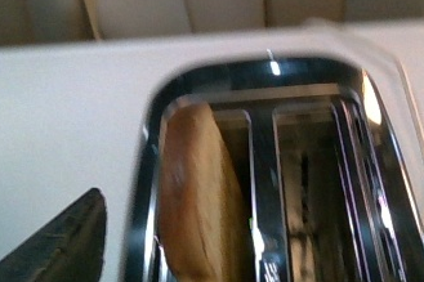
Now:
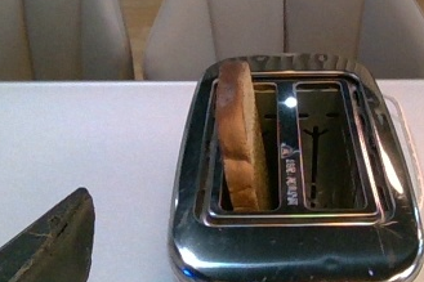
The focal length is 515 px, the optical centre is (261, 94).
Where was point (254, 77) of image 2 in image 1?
[218, 106]
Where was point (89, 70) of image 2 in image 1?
[39, 23]
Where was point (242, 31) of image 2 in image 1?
out of view
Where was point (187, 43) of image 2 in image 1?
out of view
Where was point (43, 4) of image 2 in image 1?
out of view
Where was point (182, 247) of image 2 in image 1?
out of view
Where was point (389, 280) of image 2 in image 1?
out of view
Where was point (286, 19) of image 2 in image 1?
out of view
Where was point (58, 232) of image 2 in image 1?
on the gripper
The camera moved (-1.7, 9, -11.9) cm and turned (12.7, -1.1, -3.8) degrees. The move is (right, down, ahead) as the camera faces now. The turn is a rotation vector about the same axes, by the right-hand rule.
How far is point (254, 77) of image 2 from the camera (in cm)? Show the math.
Match in image 1: (218, 106)
Lens distortion: small
With the camera's turn undone = (218, 106) rotated by (-12.7, 1.1, 3.8) degrees = (222, 220)
Disparity in y = 220 - 77 = 143 px
Pixels from centre = 220 - 94 = 126 px
Depth = (focal length · move down - pixels from centre · move ahead) / disparity = (515 · 9 - 126 · (-11.9)) / 143 = (4635 - (-1499.4)) / 143 = 6134.4 / 143 = 42.9 cm
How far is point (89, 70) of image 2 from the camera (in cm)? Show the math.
Match in image 1: (39, 23)
Lens distortion: small
With the camera's turn undone = (39, 23) rotated by (-12.7, 1.1, 3.8) degrees = (54, 124)
Disparity in y = 124 - 70 = 54 px
Pixels from centre = 124 - 94 = 30 px
Depth = (focal length · move down - pixels from centre · move ahead) / disparity = (515 · 9 - 30 · (-11.9)) / 54 = (4635 - (-357)) / 54 = 4992 / 54 = 92.4 cm
